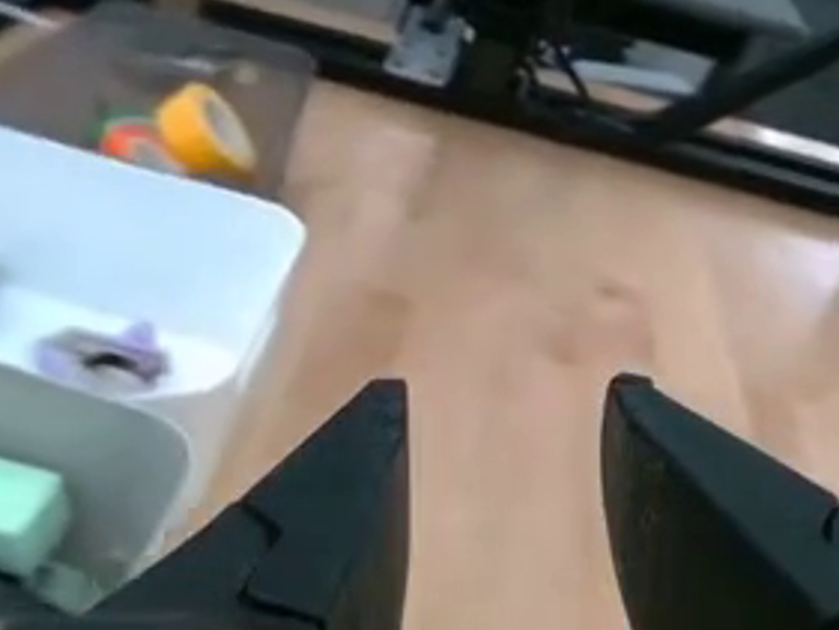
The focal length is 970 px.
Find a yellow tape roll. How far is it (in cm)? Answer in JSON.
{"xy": [201, 126], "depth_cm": 54.4}
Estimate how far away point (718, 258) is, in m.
0.658
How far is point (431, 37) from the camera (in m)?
0.847
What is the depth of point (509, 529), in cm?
39.9
